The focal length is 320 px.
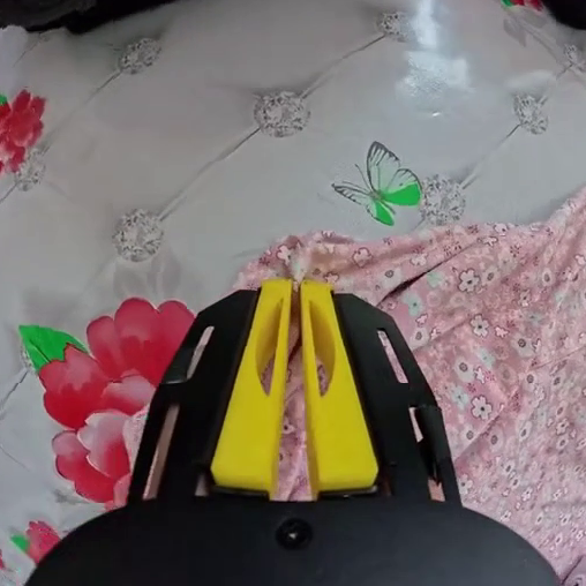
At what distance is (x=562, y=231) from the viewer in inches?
7.51

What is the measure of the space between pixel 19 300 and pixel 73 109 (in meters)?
0.150

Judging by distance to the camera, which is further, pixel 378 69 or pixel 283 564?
pixel 378 69

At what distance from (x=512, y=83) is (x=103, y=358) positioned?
369 millimetres

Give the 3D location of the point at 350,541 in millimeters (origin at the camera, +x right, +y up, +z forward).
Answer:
(10, -43, 46)

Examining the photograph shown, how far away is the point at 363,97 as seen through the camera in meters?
0.189

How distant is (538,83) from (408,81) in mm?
128

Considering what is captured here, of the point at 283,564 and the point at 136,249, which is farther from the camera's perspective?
the point at 136,249

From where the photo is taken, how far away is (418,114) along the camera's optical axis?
7.48 inches

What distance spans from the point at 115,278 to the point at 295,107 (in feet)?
0.528

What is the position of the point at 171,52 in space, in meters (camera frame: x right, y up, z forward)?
(-0.090, 0.173, 0.187)

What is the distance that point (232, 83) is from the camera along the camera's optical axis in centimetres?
18.8

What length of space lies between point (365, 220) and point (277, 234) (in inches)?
2.15

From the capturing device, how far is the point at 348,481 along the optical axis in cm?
6.2

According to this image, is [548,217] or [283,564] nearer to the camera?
[283,564]

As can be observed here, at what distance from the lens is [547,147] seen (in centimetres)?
19.1

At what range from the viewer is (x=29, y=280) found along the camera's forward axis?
0.193 meters

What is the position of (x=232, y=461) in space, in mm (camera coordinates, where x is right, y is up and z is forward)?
(-13, -37, 65)

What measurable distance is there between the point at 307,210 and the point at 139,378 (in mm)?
153

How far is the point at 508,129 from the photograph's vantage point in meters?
0.190

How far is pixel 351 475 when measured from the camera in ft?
0.205
